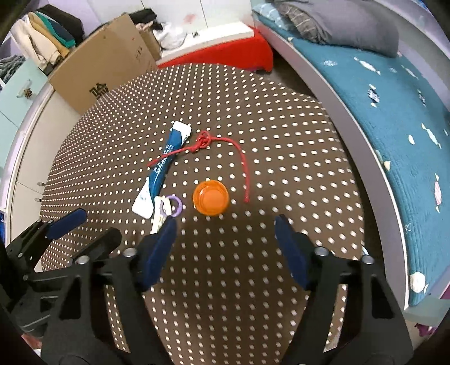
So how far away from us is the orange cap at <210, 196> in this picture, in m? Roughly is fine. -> ~0.15 m
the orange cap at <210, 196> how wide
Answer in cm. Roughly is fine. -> ~3 cm
